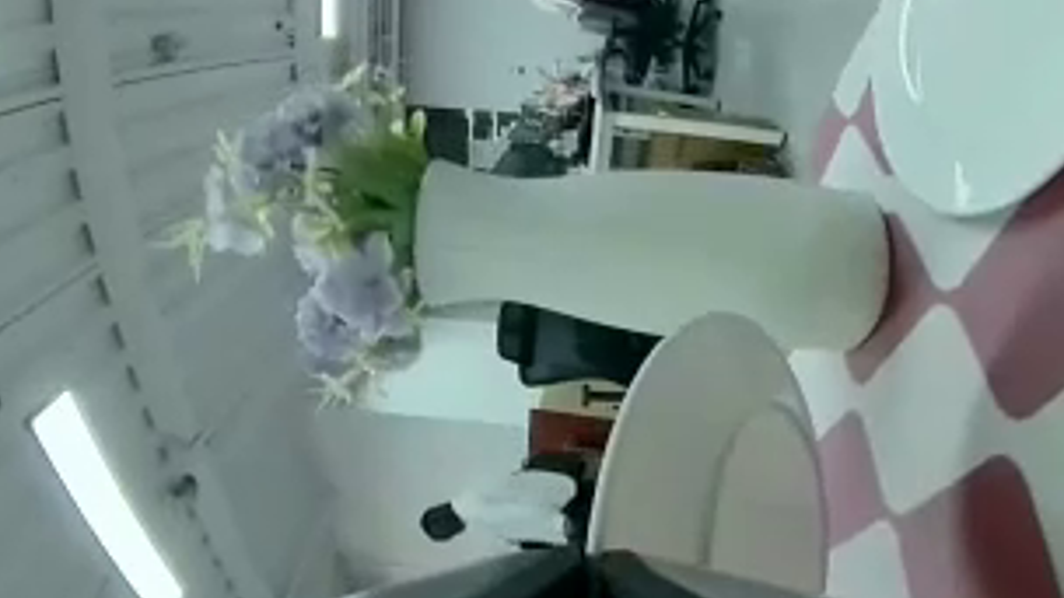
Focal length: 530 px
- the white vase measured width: 0.078 m
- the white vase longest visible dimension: 0.226 m
